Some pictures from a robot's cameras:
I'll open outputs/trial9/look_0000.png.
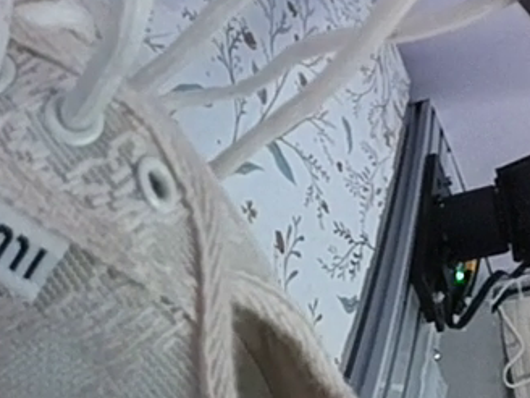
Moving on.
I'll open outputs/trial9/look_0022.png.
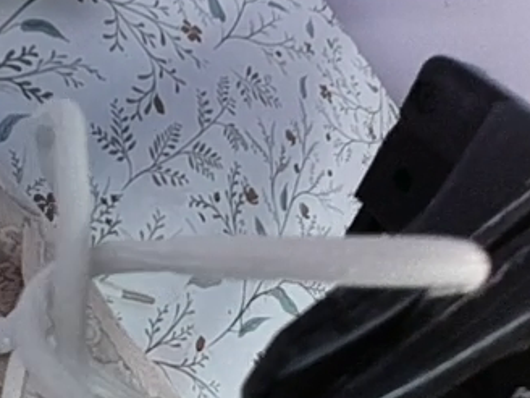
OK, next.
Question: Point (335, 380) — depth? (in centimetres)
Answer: About 6.4 cm.

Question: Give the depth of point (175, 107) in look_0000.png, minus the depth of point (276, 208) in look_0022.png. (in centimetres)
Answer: -14.4 cm.

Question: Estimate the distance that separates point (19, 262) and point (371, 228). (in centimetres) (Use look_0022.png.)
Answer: About 10.3 cm.

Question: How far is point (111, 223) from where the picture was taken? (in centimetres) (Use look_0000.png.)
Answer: About 7.3 cm.

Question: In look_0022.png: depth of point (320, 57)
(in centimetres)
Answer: About 50.0 cm.

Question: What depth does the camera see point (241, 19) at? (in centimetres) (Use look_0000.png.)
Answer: About 28.2 cm.

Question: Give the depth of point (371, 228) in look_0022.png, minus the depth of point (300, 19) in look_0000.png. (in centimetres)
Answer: -20.6 cm.

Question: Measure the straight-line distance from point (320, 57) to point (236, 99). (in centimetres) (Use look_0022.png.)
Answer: About 16.8 cm.

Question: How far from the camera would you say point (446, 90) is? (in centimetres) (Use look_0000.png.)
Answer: About 64.0 cm.

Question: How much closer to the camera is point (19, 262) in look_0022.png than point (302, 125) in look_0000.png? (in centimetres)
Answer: 15.6 cm.

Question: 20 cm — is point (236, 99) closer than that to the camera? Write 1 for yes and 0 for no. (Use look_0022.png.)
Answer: 0

